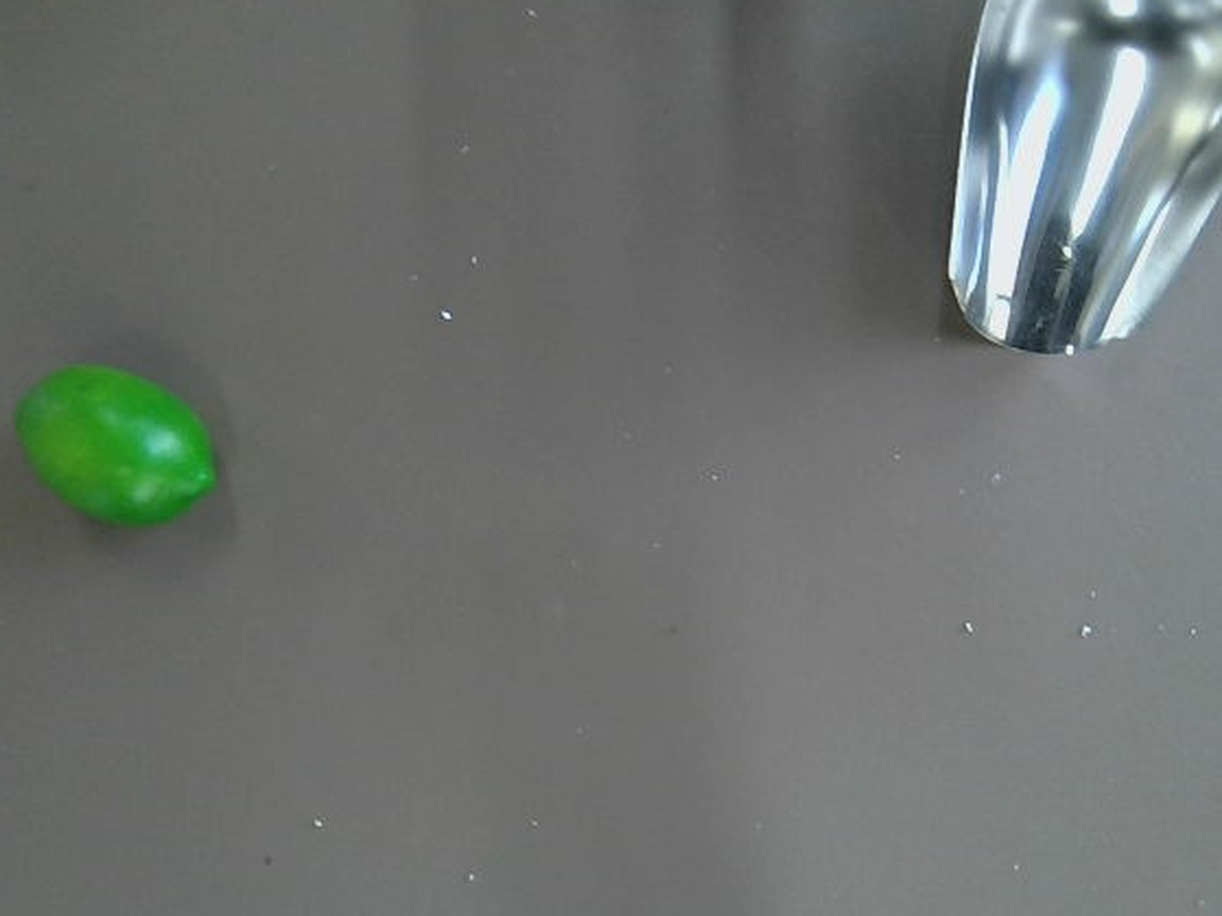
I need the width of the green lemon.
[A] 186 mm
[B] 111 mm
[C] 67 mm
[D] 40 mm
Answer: C
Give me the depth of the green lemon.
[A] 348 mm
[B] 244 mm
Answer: A
